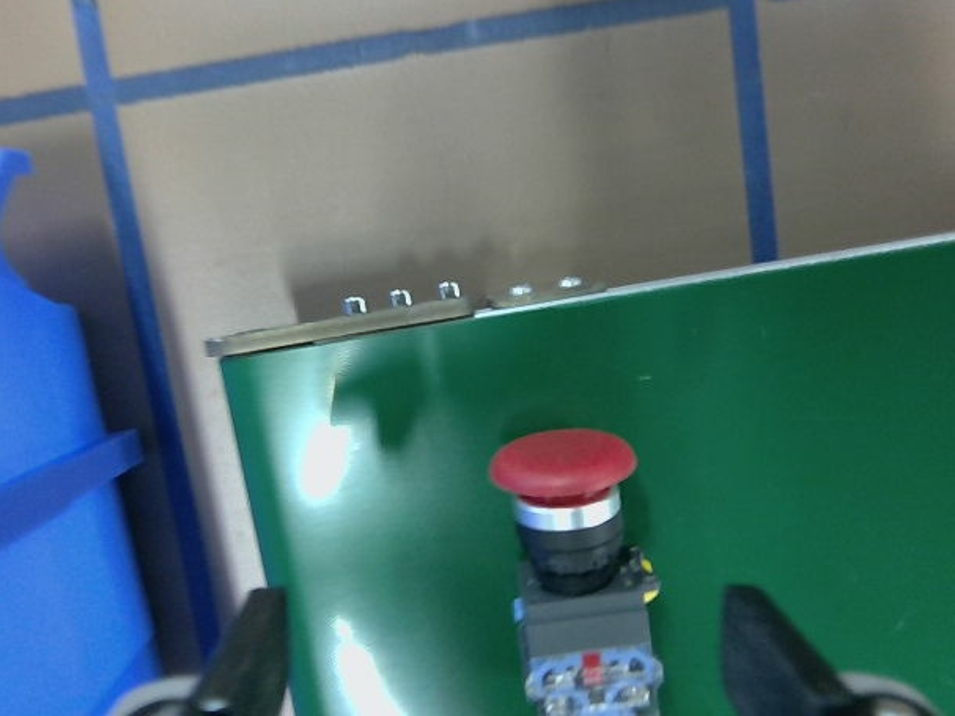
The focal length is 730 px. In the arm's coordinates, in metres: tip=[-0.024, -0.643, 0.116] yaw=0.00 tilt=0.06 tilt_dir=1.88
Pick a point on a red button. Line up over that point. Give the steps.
Red button: pixel (554, 468)
Going straight down, the gripper lands at: (501, 517)
Gap right in the image ~ 0.015 m
Gap up in the image ~ 0.018 m
Image right, in the arm's axes = (cos(yaw), sin(yaw)) = (cos(0.00), sin(0.00)) = (1.000, 0.000)
Image up, in the arm's axes = (-sin(yaw), cos(yaw)) = (0.000, 1.000)
Move = gap right * image right + gap up * image up = 0.015 * (1.000, 0.000) + 0.018 * (0.000, 1.000) = (0.015, 0.018) m
Target = tip + move = (-0.024, -0.643) + (0.015, 0.018) = (-0.009, -0.625) m
Length of the move = sqrt(0.015**2 + 0.018**2) = 0.023 m
Lined up before the move (within 0.02 m)? 0.023 >= 0.02, so no
